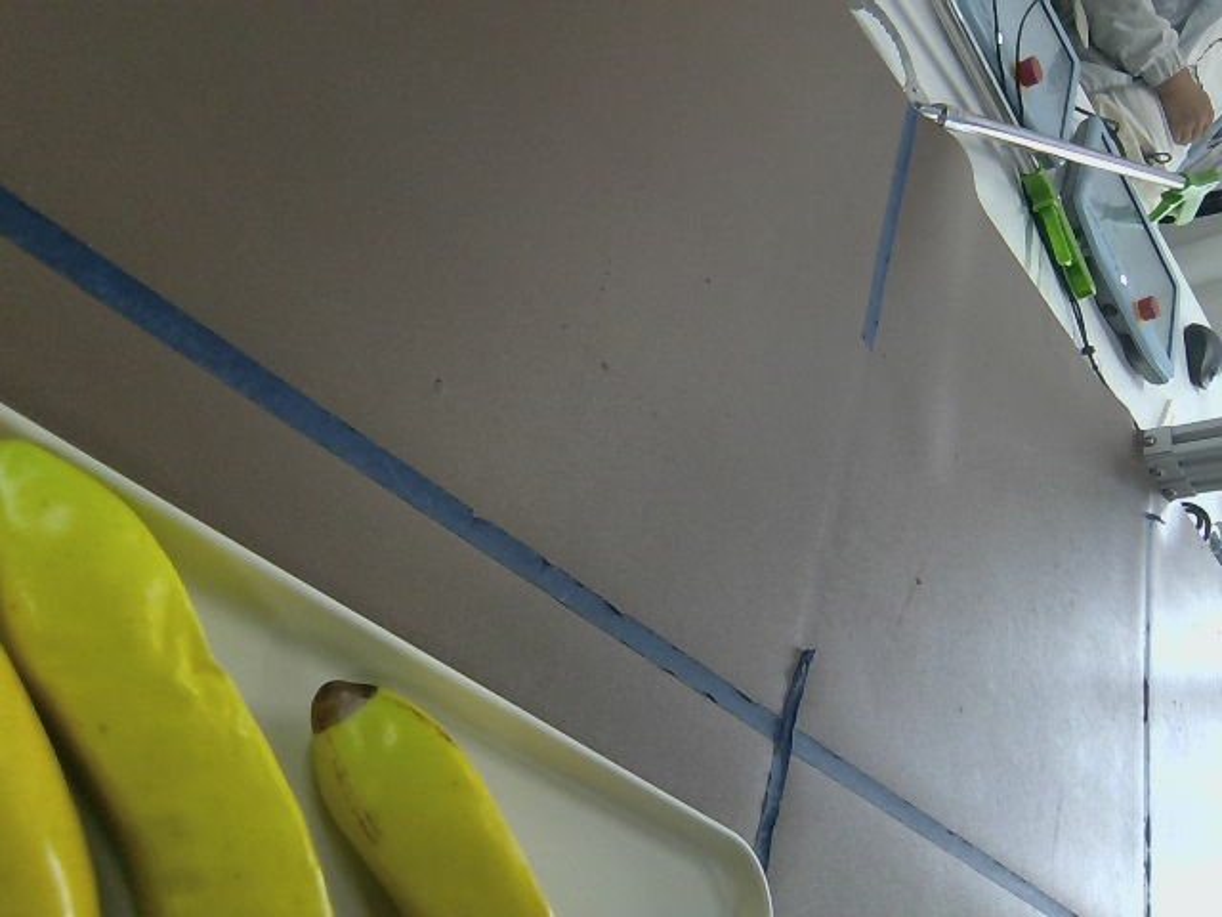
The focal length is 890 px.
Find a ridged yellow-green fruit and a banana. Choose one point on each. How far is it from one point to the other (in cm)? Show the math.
Ridged yellow-green fruit: at (401, 788), depth: about 21.3 cm
Banana: at (48, 879), depth: about 15.6 cm
Difference across the image: about 4.9 cm
Depth difference = 21.3 - 15.6 = 5.7 cm
Total distance = sqrt(difference across the image^2 + depth difference^2) = sqrt(4.9^2 + 5.7^2) = 7.5 cm
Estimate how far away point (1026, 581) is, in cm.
53.2
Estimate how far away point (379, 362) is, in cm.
25.4
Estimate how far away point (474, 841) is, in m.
0.217
